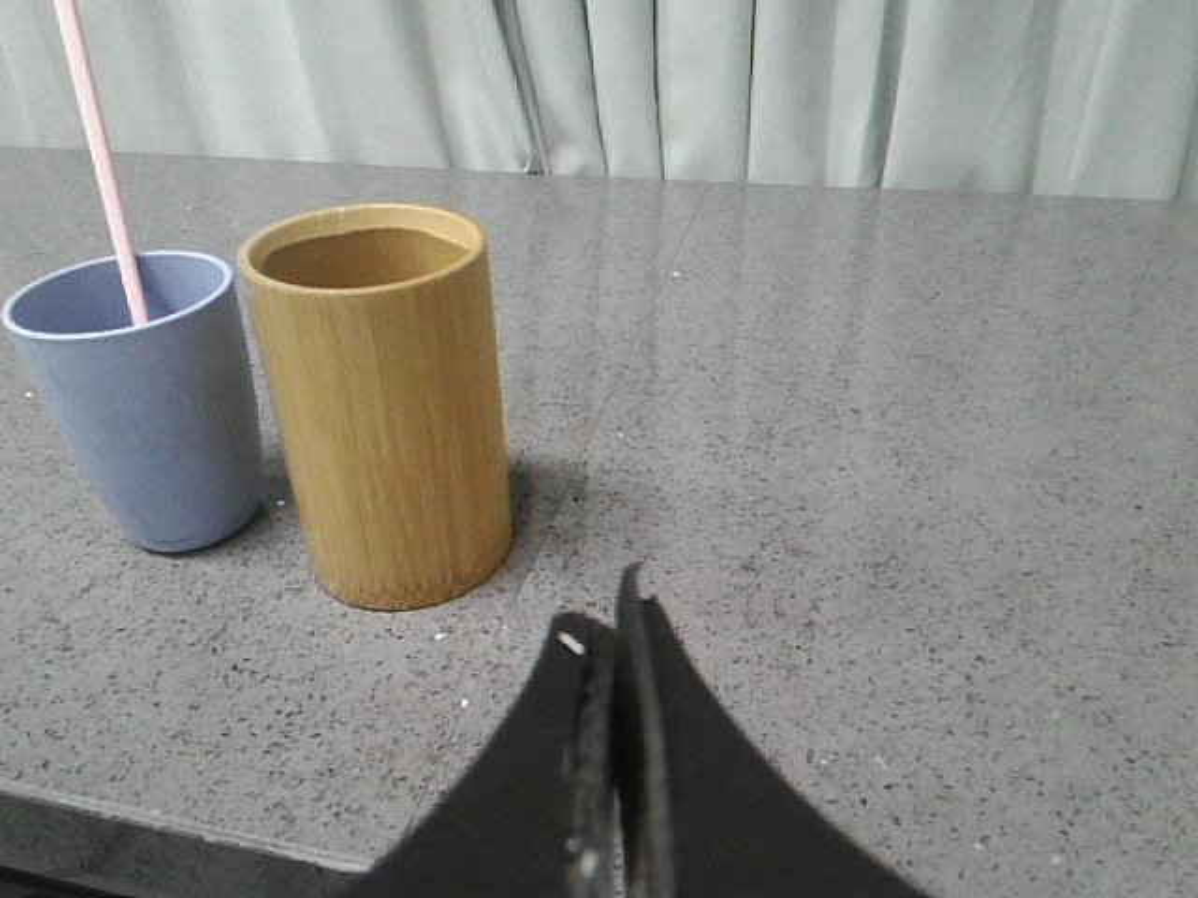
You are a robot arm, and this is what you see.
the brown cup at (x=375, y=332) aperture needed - 7.7 cm
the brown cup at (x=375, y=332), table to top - 12.8 cm
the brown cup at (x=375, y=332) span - 15.1 cm
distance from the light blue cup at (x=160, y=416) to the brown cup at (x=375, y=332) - 10.5 cm
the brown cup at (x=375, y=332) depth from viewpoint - 28.7 cm
